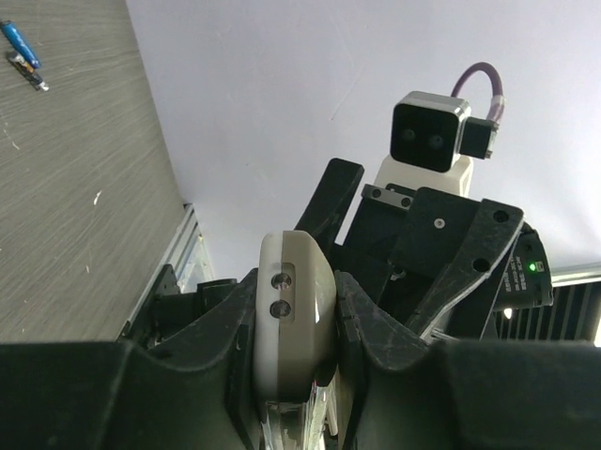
Q: So which is further, the spot at pixel <160, 24> or the spot at pixel <576, 120>?
A: It's the spot at pixel <576, 120>.
Q: How far apart are the spot at pixel <397, 305> and the spot at pixel <384, 56> in real space, point to point (cm)? Roughly is fine.
A: 60 cm
Q: How far does the spot at pixel <448, 369> lie from the point of view of this shot (cm)? Roughly is fine.
A: About 4 cm from the camera.
Q: camera to the spot at pixel <384, 56> longer than camera to the spot at pixel <443, 327>?
A: yep
